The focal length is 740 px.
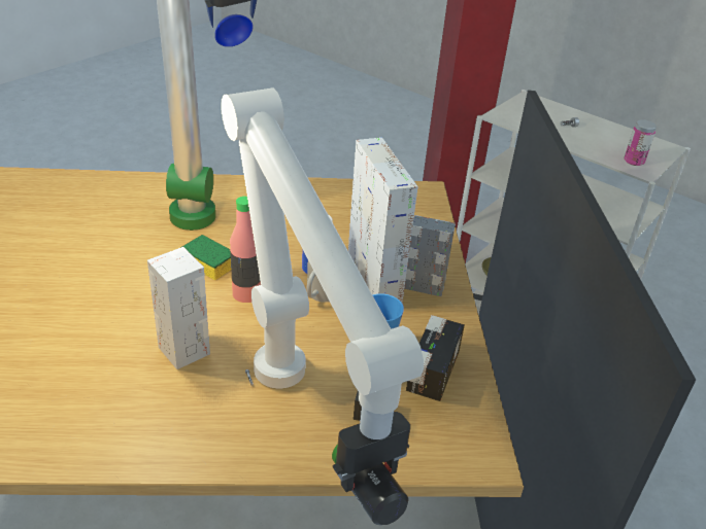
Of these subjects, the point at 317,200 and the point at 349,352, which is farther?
the point at 317,200

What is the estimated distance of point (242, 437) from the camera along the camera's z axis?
4.130ft

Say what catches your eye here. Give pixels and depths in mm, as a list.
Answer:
- bowl (233, 30): 1964 mm
- box (179, 307): 1296 mm

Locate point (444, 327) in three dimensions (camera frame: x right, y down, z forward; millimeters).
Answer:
(173, 119, 1404)

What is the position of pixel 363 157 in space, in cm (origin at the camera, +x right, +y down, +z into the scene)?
(2.0, -21.2, 148.0)

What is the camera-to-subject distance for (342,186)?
75.66 inches

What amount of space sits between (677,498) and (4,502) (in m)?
2.024

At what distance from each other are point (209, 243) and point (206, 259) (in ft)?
0.196

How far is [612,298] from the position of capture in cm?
130.4

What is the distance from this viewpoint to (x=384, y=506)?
1036 mm

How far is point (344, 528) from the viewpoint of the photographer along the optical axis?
2165 mm

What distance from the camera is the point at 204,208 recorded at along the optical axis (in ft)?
5.706

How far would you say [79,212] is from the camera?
175.6cm

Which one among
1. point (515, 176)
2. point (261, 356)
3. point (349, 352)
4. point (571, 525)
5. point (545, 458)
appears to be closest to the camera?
point (349, 352)

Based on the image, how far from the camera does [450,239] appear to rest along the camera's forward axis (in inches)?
58.97

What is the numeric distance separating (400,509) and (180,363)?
52.1 centimetres

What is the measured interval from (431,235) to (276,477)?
0.577 metres

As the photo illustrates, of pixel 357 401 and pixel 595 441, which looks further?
pixel 595 441
